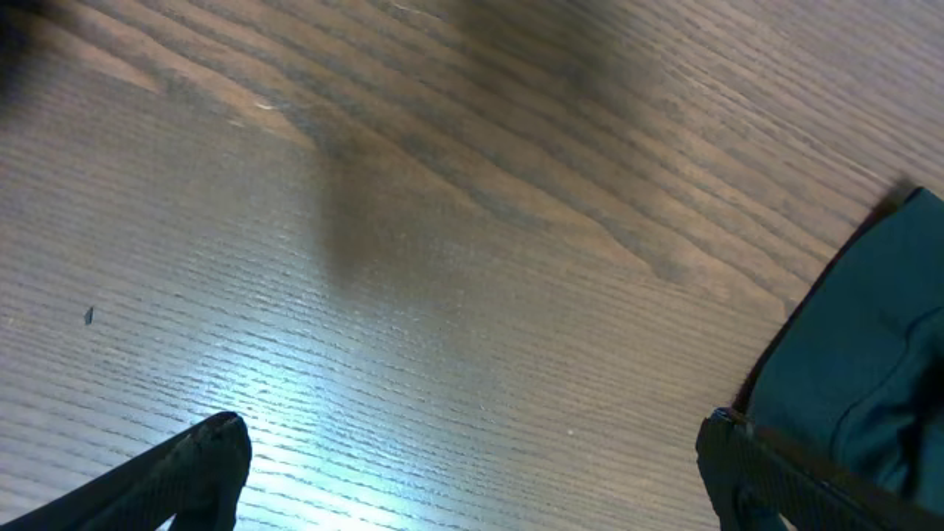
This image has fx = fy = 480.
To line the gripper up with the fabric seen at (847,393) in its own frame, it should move 19.7 centimetres to the right and 9.7 centimetres down.
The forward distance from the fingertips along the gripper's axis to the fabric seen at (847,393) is 12.5 centimetres.
